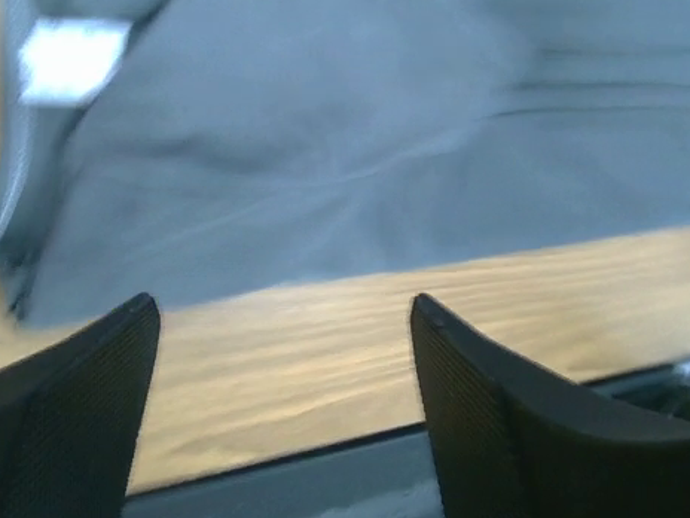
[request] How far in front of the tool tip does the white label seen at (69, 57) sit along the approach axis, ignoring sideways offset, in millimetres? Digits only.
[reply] 112
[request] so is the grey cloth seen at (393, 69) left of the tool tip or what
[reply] no
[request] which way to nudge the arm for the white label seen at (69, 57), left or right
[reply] left
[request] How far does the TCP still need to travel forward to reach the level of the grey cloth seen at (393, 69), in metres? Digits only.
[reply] 0.170
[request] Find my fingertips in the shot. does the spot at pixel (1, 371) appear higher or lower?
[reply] lower
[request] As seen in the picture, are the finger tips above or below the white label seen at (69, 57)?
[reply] below
